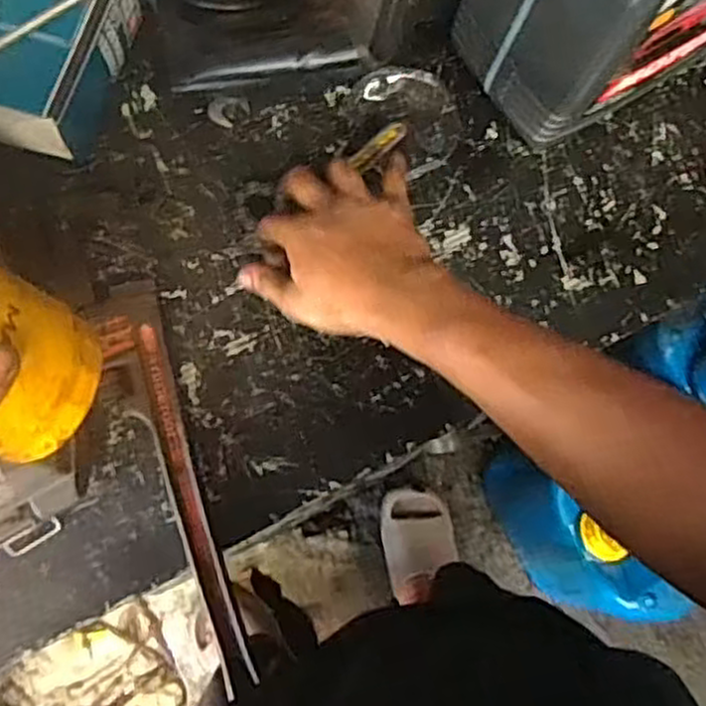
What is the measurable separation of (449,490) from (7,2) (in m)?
1.175

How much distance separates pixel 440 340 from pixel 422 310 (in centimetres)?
2.1

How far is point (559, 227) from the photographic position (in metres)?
0.616

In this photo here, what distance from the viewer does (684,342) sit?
1196 millimetres

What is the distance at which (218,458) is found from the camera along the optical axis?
0.559m

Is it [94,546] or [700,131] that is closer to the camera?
[94,546]

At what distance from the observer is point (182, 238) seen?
584 millimetres

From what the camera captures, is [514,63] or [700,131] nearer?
[514,63]

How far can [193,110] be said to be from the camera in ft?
1.972

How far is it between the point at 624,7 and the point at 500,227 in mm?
212

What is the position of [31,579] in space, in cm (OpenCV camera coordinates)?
(-21.9, 14.7, 53.4)

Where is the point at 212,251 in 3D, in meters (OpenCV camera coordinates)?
(-0.112, -0.084, 0.587)

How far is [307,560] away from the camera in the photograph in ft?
4.594

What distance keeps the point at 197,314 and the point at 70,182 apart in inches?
5.94

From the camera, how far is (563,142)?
0.629 meters

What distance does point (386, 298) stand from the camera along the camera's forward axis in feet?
1.508

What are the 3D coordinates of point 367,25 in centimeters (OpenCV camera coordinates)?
(1.1, -24.9, 53.7)

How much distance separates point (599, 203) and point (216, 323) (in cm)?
32.6

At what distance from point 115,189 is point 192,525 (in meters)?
0.263

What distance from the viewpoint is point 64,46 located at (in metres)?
0.519
